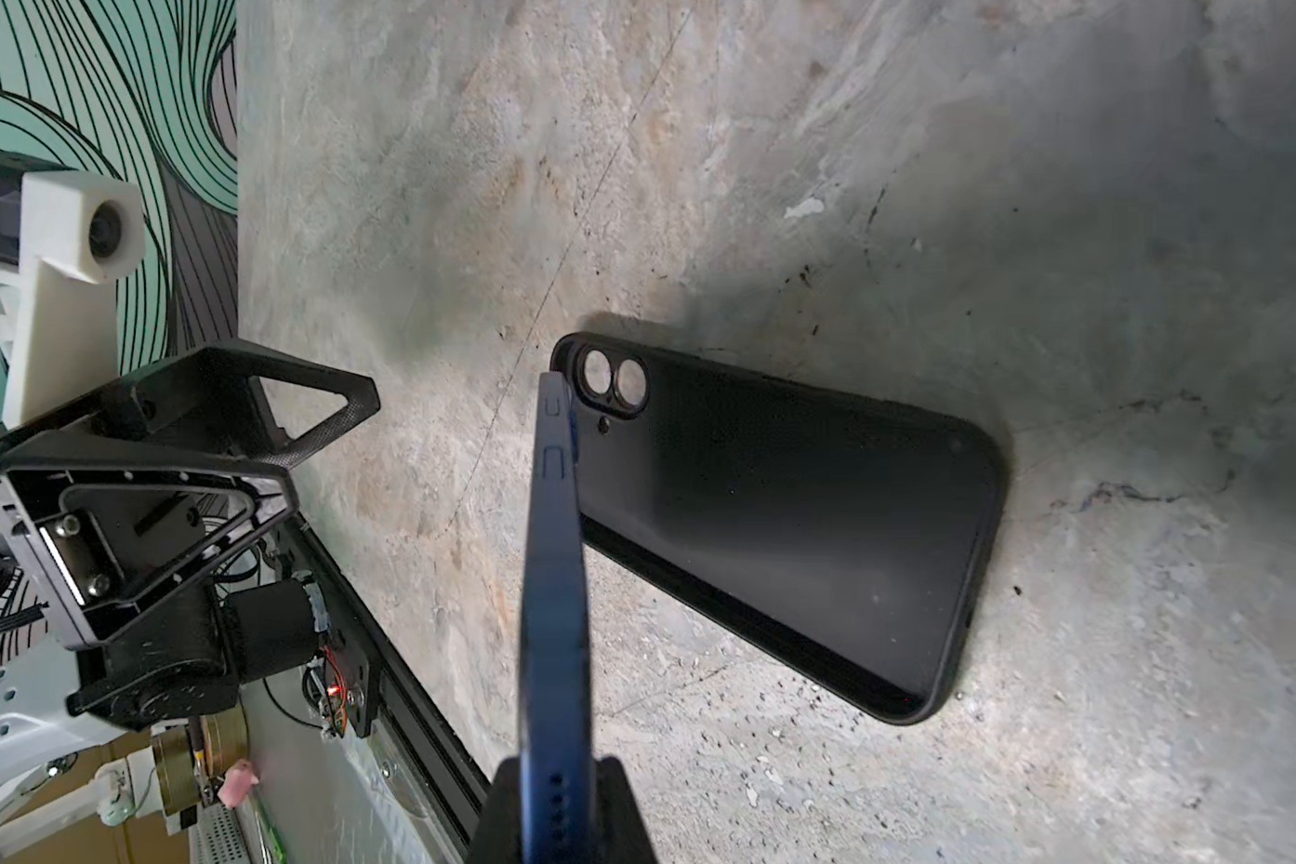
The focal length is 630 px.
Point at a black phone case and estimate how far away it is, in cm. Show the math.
Position in the image: (808, 510)
Edges: (726, 626), (790, 382)
Span in the image = sqrt((790 - 726)^2 + (626 - 382)^2) = 252 px
Actual span: about 7.5 cm
Depth = focal length * actual span / span in the image = 630 * 7.5 / 252 = 18.8 cm
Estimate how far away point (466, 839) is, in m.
0.36
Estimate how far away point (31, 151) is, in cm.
53.3
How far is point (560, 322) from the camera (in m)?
0.25
